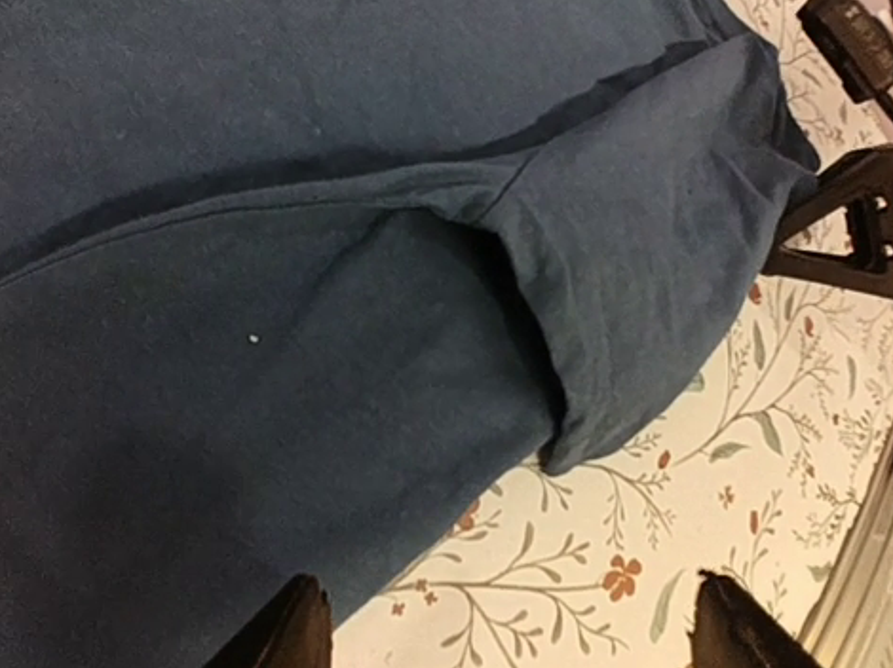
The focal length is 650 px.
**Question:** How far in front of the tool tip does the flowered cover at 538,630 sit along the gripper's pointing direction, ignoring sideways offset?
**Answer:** Roughly 5.6 centimeters.

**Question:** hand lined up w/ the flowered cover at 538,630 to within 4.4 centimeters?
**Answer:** No

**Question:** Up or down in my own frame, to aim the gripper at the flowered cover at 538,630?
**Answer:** Down.

